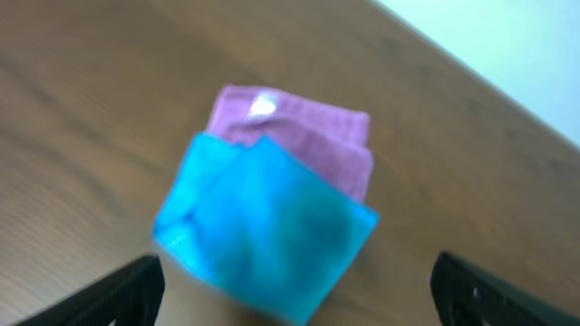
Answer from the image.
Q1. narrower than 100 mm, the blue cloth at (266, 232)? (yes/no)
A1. no

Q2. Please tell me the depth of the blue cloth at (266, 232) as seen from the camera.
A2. 0.245 m

